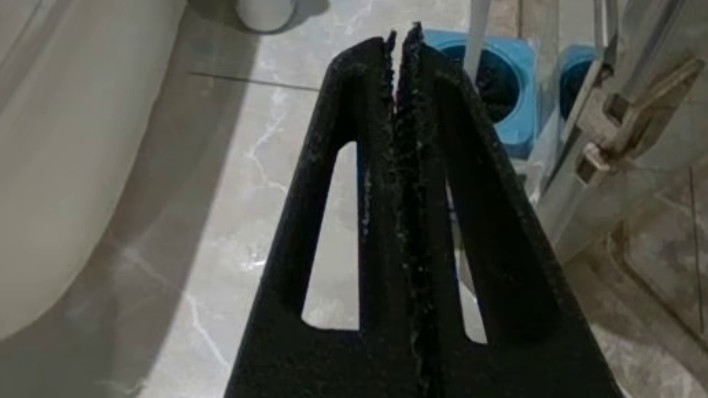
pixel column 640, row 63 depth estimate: 45 centimeters.
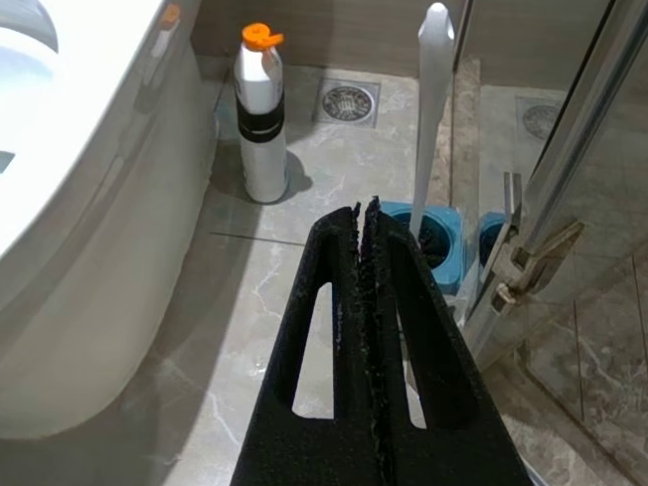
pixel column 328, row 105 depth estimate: 102 centimeters.
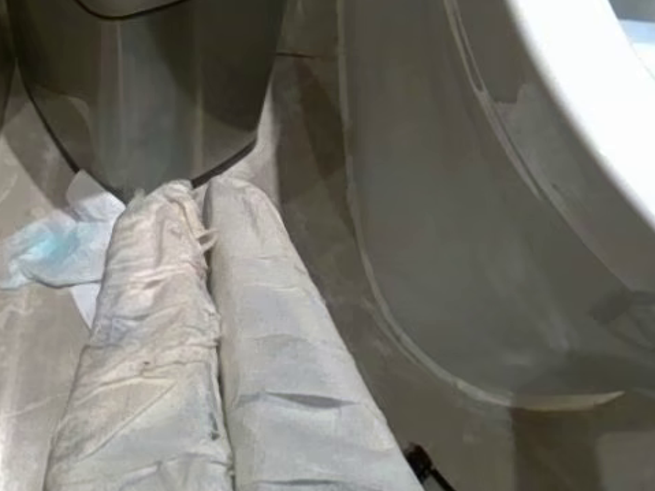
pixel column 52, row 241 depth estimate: 77 centimeters.
